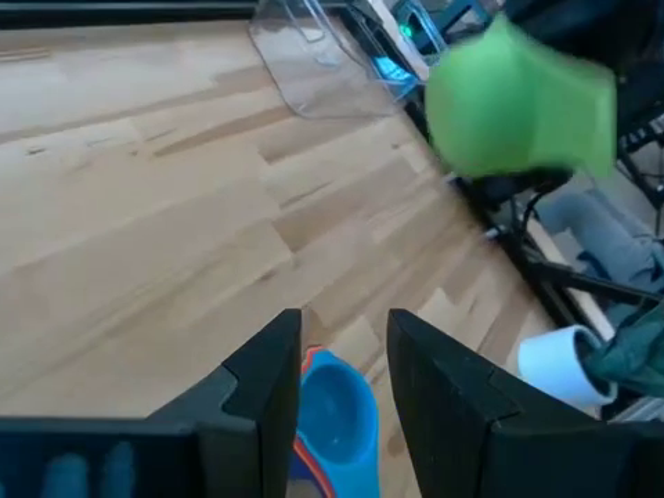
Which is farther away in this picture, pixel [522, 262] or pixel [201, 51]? Pixel [522, 262].
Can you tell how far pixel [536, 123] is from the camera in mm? Approximately 195 mm.
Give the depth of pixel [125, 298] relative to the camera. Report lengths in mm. Approximately 312 mm.
